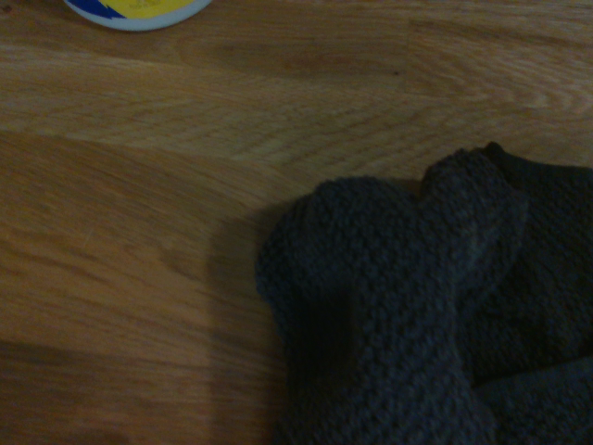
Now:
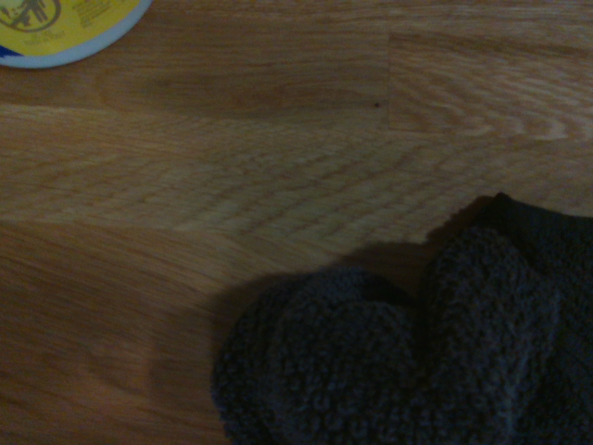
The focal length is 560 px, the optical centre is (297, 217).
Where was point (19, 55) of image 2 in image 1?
[123, 17]
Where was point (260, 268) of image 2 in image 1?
[297, 191]
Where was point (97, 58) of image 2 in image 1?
[178, 27]
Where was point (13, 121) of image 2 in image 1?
[110, 71]
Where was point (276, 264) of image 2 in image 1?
[309, 189]
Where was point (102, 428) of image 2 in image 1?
[169, 300]
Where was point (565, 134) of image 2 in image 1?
[548, 104]
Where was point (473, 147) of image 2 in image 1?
[472, 110]
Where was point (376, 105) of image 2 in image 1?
[396, 74]
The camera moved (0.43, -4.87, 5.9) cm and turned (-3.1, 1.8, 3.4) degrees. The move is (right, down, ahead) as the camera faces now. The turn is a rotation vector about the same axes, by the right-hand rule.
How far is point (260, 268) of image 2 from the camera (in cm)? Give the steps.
Same point in image 1: (297, 191)
Lens distortion: small
Corrected for the turn = (297, 191) rotated by (3.1, -1.8, -3.4) degrees = (277, 161)
Disparity in y = 161 − 268 = -107 px
Pixels from centre = 161 − 217 = -56 px
Depth = (focal length × move down − pixels from centre × move ahead) / disparity = (560 × (-4.87) − (-56) × 5.9) / (-107) = (-2727.2 − (-330.4)) / (-107) = -2396.8 / (-107) = 22.4 cm
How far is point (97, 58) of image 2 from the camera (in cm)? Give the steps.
Same point in image 1: (178, 27)
Lens distortion: small
Corrected for the turn = (178, 27) rotated by (3.1, -1.8, -3.4) degrees = (145, -1)
Disparity in y = -1 − 58 = -59 px
Pixels from centre = -1 − 217 = -218 px
Depth = (focal length × move down − pixels from centre × move ahead) / disparity = (560 × (-4.87) − (-218) × 5.9) / (-59) = (-2727.2 − (-1286.2)) / (-59) = -1441 / (-59) = 24.4 cm
